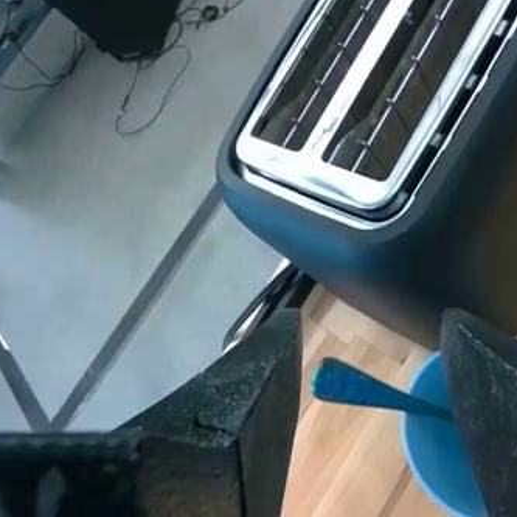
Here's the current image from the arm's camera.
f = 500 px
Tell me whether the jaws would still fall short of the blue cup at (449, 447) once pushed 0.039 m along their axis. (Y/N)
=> Y
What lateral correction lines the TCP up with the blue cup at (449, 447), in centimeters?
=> 4.8 cm to the right to line up with the blue cup at (449, 447).
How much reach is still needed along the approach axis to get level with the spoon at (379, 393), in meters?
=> Still 0.086 m.
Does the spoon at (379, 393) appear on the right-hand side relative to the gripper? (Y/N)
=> Y
